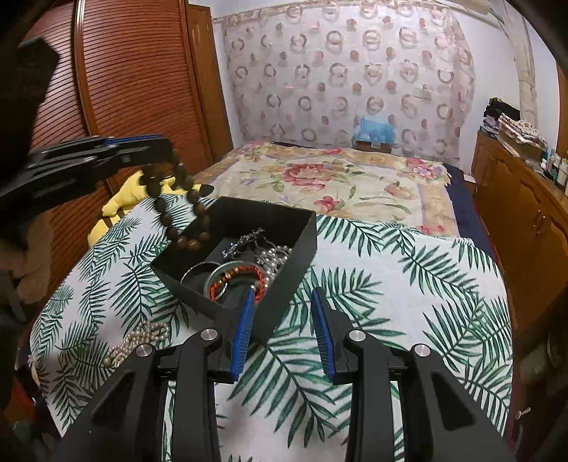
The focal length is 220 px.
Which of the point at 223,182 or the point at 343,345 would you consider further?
the point at 223,182

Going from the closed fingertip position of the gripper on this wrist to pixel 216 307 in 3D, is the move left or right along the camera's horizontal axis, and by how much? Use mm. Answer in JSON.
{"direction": "left", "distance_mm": 52}

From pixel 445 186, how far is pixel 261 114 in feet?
5.983

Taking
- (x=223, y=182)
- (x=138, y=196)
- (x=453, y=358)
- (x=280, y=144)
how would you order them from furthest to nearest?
1. (x=280, y=144)
2. (x=223, y=182)
3. (x=138, y=196)
4. (x=453, y=358)

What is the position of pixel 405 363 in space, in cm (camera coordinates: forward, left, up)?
(6.4, -4.7, -4.7)

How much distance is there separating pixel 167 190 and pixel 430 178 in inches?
48.87

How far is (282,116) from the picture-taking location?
190.5 centimetres

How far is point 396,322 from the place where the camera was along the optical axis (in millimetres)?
173

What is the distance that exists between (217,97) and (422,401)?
243.2 cm

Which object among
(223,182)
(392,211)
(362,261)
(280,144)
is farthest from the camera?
(280,144)

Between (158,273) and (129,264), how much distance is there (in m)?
0.153

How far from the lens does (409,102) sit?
134.7 centimetres

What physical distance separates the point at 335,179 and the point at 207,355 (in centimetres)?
103.7

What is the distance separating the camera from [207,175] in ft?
3.566

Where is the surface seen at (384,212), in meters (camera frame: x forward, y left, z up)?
(0.761, -0.384, 0.103)

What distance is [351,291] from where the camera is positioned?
208 millimetres

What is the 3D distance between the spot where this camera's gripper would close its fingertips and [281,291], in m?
0.051

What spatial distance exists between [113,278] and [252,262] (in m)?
0.235

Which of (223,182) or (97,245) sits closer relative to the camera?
(97,245)

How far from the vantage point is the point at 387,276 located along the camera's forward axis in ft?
0.701

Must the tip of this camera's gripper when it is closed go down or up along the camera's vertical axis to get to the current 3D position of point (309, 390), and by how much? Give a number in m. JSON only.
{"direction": "down", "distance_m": 0.083}

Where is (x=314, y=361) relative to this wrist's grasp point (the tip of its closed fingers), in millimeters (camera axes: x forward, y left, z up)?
(32, -25, -65)

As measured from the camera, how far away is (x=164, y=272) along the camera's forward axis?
0.208 m

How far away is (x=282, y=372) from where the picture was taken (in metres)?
0.158

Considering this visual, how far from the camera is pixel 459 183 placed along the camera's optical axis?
2.857 feet

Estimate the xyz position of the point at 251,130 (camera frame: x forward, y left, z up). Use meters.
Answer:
(2.146, 0.340, 1.177)

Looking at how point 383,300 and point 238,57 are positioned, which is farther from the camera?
point 238,57
